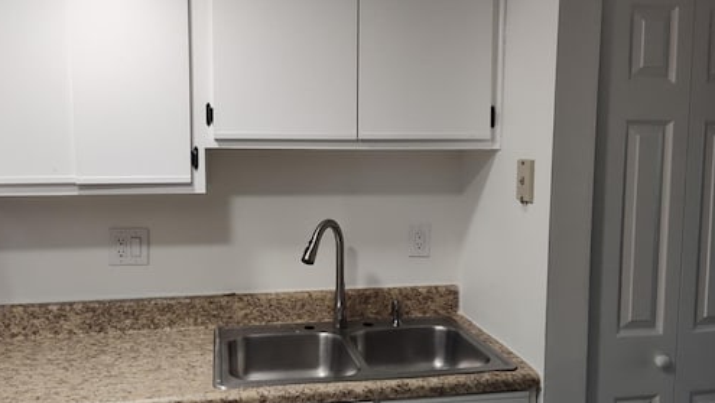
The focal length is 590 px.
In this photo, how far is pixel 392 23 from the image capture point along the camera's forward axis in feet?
5.60

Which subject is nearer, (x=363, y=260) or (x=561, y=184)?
(x=561, y=184)

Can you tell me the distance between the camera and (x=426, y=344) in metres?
2.00

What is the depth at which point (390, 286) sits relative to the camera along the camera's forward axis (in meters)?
2.10

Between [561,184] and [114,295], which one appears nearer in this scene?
[561,184]

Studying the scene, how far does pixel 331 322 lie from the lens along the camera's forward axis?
6.63 feet

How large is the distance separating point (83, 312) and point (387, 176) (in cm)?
110

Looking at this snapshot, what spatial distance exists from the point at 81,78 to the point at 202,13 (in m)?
0.37

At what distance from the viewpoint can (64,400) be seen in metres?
1.40

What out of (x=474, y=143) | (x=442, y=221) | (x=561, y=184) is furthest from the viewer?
(x=442, y=221)

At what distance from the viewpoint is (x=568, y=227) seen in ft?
4.96

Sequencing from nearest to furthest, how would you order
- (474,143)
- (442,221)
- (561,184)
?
(561,184), (474,143), (442,221)

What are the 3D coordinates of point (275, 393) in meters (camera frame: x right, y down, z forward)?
(-0.20, 0.47, 1.46)

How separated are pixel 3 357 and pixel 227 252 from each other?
0.71 metres

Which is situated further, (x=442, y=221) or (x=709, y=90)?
(x=442, y=221)

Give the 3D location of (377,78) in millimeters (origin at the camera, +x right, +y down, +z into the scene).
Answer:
(59, -360, 1715)

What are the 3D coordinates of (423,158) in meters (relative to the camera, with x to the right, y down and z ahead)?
(0.24, -0.15, 2.09)

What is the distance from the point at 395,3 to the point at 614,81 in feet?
2.11

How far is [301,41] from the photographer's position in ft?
5.46

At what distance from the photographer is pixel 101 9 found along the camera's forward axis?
1.56 m

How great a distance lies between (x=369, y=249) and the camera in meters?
2.08

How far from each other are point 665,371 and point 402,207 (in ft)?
3.08

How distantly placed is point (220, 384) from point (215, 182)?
72 centimetres
